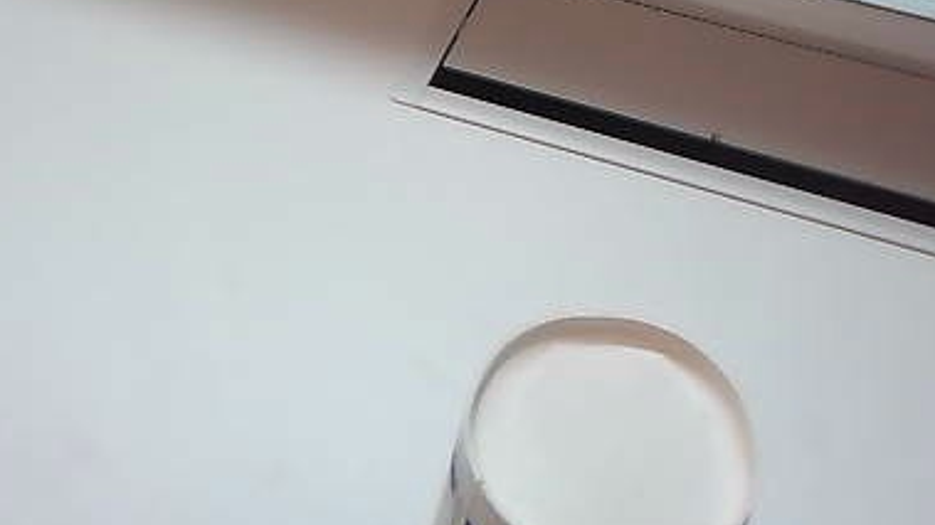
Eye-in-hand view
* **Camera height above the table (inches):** 13
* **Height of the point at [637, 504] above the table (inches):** 6
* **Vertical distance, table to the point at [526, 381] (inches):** 6
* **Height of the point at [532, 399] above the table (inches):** 6
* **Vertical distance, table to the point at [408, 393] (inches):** 0
